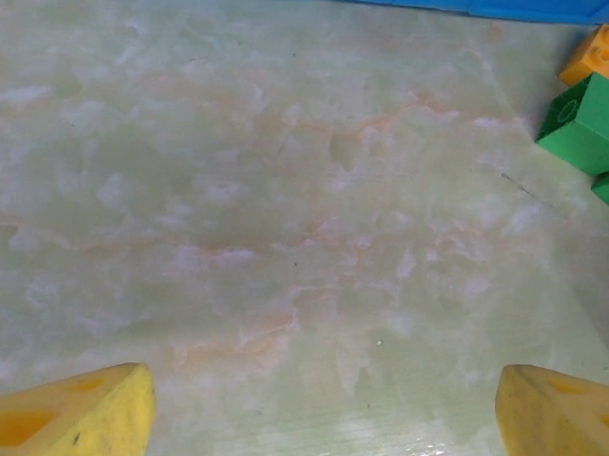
i need the depth for the small orange studded brick at pixel (607, 54)
(in centimetres) Digits only.
23.8
The distance from the gripper fingertips to the green plastic block at pixel (597, 125) is what in centimetres? Digits only.
19.7
If I wanted my jaws lined up with the small orange studded brick at pixel (607, 54), how far would I slide sideways in centimetres?
right by 15.1
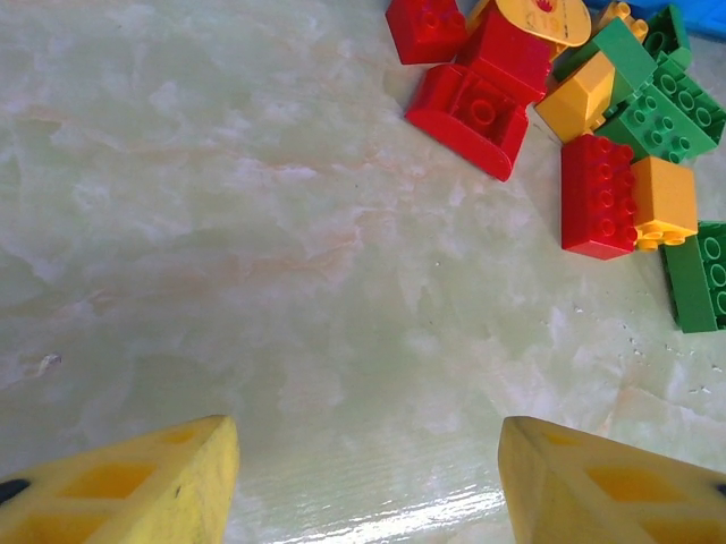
i need the depth for the red lego at pixel (598, 180)
(in centimetres) Digits only.
23.7
The distance from the gripper fingertips to the yellow brick at pixel (664, 192) is what in centimetres? Digits only.
22.6
If I wanted my jaws lined up with the red lego at pixel (598, 180), how far would I slide sideways in centimetres?
right by 12.2
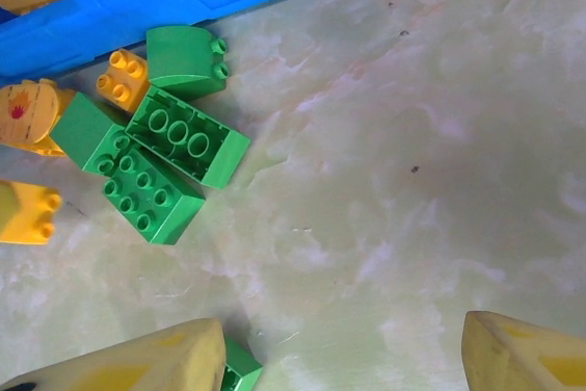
i need the depth for the green lego at pixel (177, 131)
(in centimetres) Digits only.
21.9
The distance from the gripper fingertips to the green brick at pixel (185, 55) is what in centimetres? Digits only.
18.3
If I wanted my jaws lined up with the orange block at pixel (123, 84), how far would I slide sideways in centimetres?
left by 12.6
